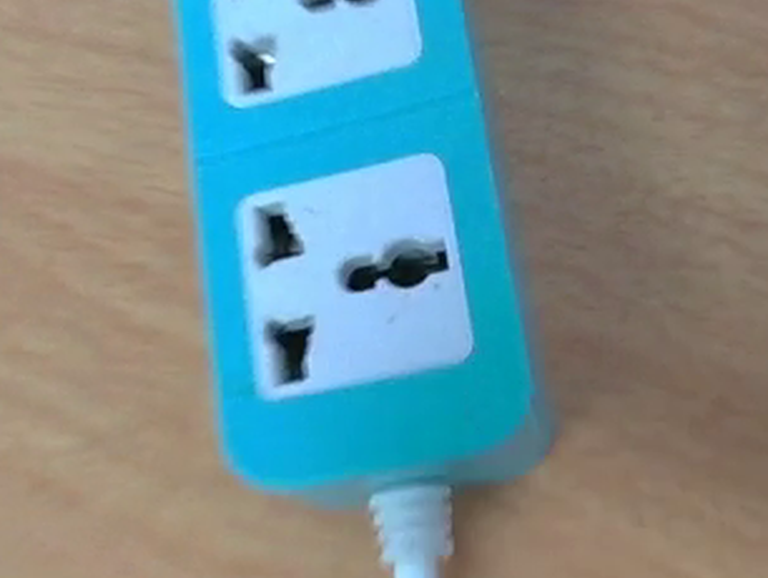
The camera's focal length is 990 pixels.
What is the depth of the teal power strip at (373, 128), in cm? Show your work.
True size ≈ 4.9 cm
Endpoints: (191, 158), (485, 110)
Apparent size = √((485 - 191)² + (158 - 110)²) = 298 px
Depth = focal length · true size / apparent size = 990 · 4.9 / 298 = 16.3 cm
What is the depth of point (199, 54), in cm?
16.5
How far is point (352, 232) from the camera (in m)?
0.15
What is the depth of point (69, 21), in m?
0.21
